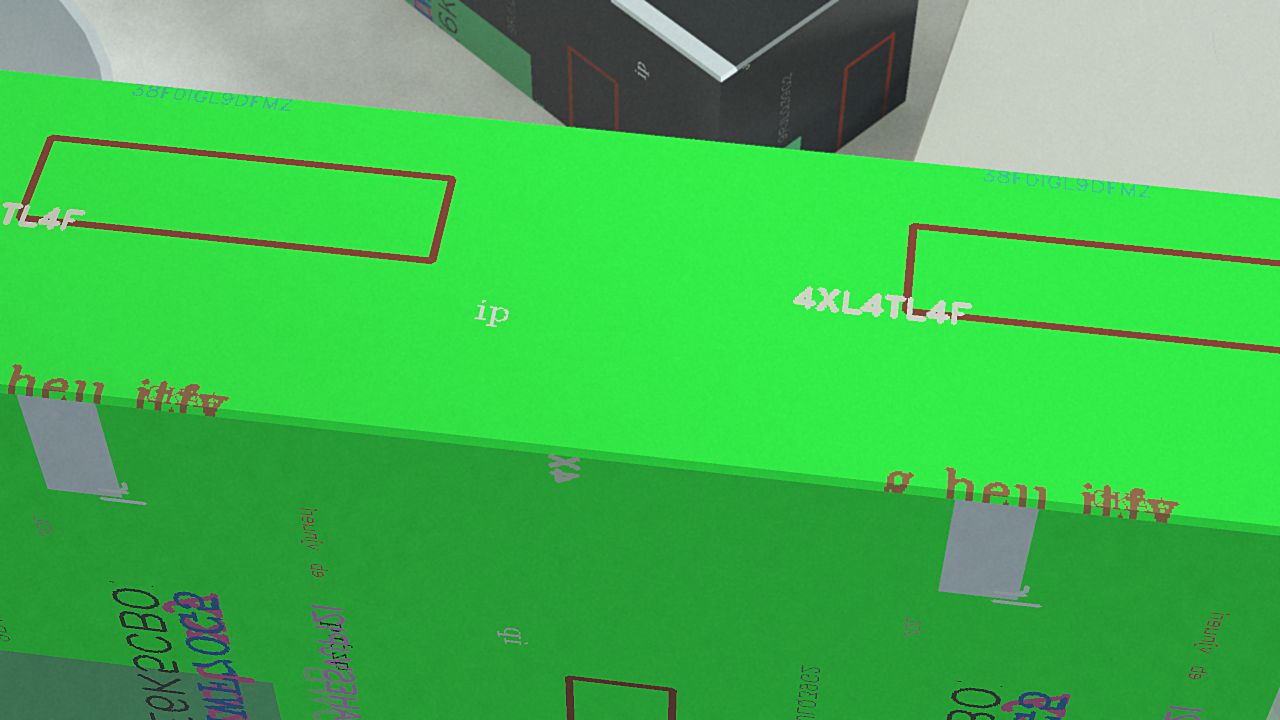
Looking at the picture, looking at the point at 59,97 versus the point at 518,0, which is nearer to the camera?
the point at 59,97

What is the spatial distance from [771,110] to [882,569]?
14.01 inches

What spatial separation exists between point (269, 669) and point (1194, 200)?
0.479ft

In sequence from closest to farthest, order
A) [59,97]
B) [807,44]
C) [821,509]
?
[821,509]
[59,97]
[807,44]

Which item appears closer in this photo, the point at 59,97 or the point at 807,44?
the point at 59,97

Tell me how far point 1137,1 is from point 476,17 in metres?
0.19

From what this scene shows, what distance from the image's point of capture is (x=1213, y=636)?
1.006 ft

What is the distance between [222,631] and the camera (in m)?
0.34

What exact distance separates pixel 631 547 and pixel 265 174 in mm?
71

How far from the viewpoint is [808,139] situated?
67.3 cm

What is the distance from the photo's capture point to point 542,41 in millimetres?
678

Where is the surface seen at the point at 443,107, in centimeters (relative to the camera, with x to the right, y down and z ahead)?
(-5.8, -7.4, 70.2)

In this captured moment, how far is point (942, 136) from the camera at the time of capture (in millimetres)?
660

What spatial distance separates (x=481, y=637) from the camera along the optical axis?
331 millimetres

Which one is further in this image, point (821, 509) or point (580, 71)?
point (580, 71)

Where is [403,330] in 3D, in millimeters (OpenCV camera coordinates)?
(-30, -4, 306)

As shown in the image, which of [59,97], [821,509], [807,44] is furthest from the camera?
[807,44]

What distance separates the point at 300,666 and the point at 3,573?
4.4cm

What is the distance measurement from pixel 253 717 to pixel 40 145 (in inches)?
3.62

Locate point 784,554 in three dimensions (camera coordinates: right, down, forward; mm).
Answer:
(18, 25, 305)

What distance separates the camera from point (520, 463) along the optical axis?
297 millimetres

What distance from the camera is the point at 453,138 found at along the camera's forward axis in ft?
1.07

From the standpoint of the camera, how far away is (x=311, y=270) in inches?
12.28
